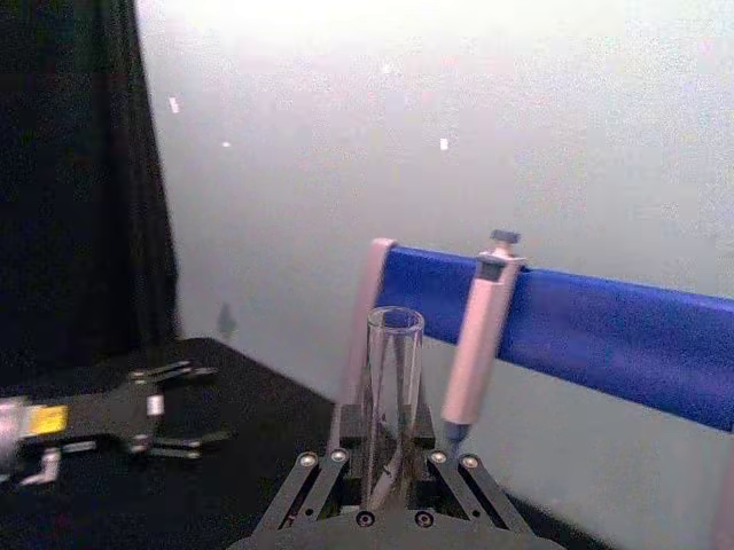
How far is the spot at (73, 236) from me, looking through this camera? Close to 0.878m.
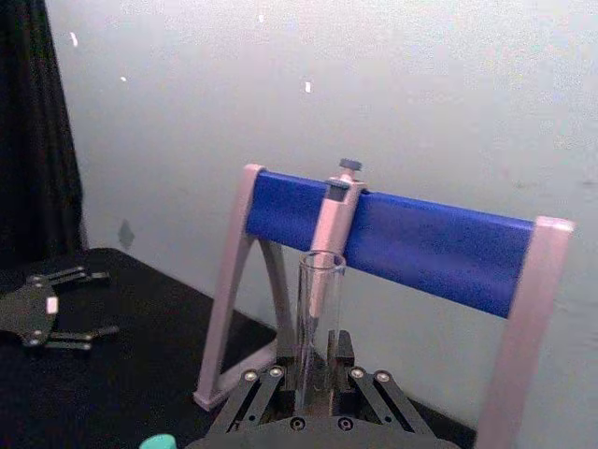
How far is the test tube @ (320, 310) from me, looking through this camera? Close to 0.135m.
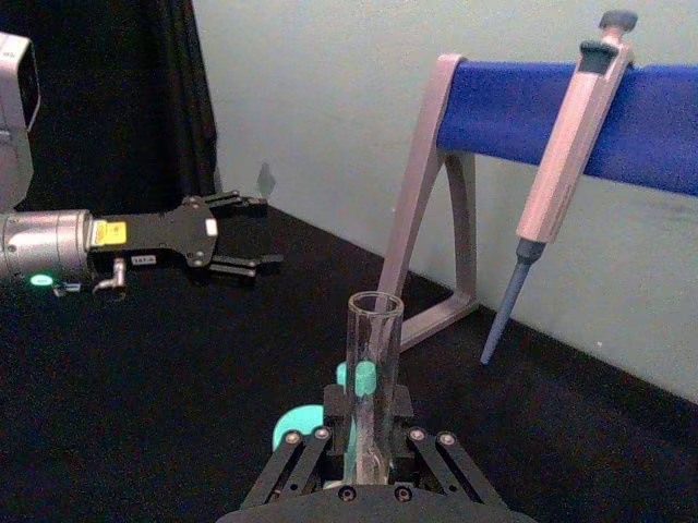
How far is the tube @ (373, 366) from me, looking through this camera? Close to 0.135m.
